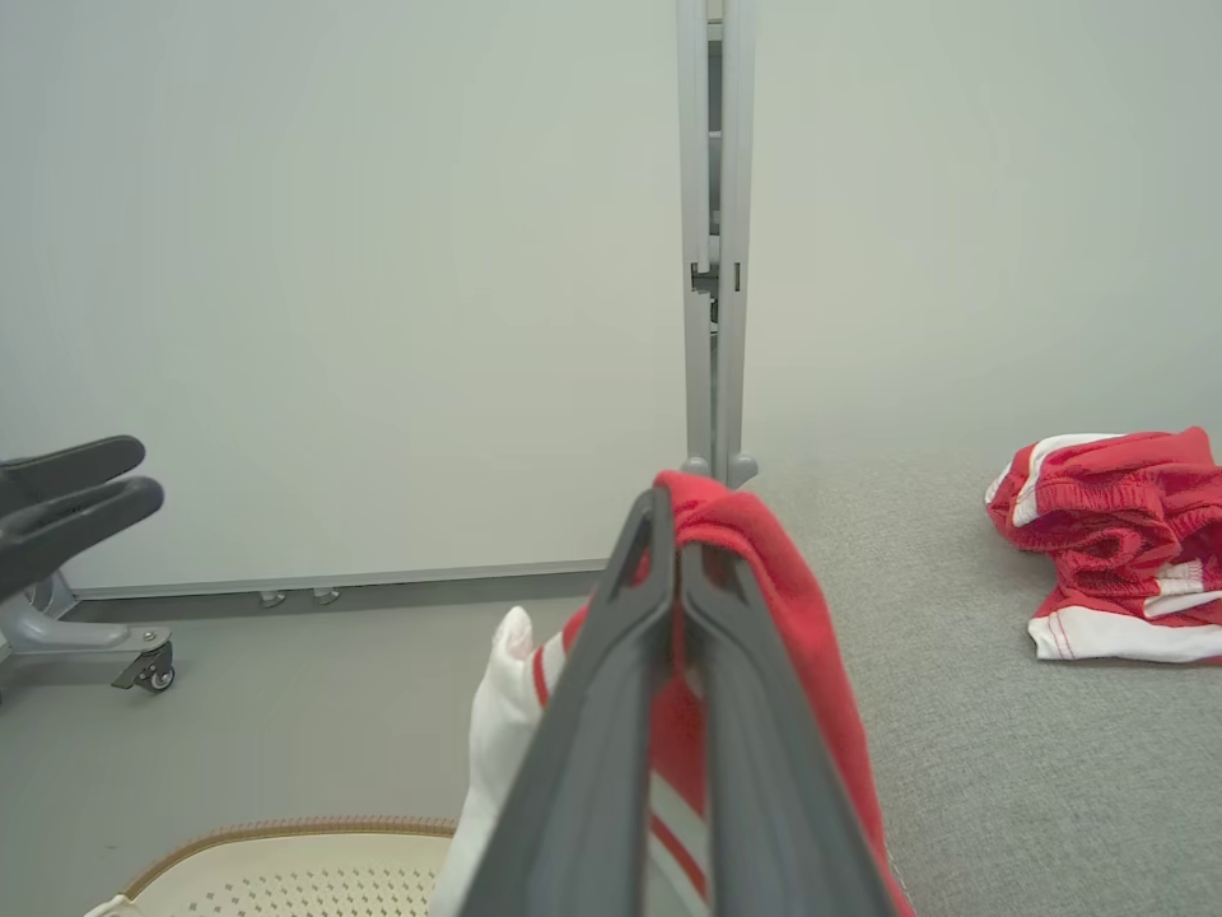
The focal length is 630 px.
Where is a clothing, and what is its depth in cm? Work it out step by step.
Position in the image: (1148, 520)
Endpoints: (1143, 433), (1155, 660)
Size in pixels = sqrt((1155 - 1143)**2 + (660 - 433)**2) = 227 px
True size ~ 12.7 cm
Depth = focal length * true size / size in pixels = 630 * 12.7 / 227 = 35.2 cm
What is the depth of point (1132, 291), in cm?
80.7
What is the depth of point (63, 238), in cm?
72.0
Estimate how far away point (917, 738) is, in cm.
30.6
